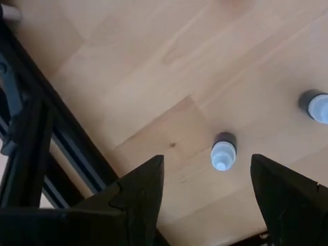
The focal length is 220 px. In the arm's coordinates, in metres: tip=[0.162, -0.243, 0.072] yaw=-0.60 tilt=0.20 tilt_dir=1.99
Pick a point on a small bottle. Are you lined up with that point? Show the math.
Small bottle: pixel (223, 151)
Where the gripper would land: (209, 124)
Error right in the picture ≈ 0.011 m
Error up in the picture ≈ -0.013 m
Picture right, in the arm's axes = (cos(yaw), sin(yaw)) = (cos(-0.60), sin(-0.60)) = (0.825, -0.565)
Picture up, in the arm's axes = (-sin(yaw), cos(yaw)) = (0.565, 0.825)
Move = error right · picture right + error up · picture up = 0.011 · (0.825, -0.565) + (-0.013) · (0.565, 0.825) = (0.002, -0.017) m
Target = tip + move = (0.162, -0.243) + (0.002, -0.017) = (0.164, -0.260) m
Distance to move = √(0.002² + (-0.017)²) = 0.017 m
Lined up (within 0.02 m)? 0.017 < 0.02, so yes
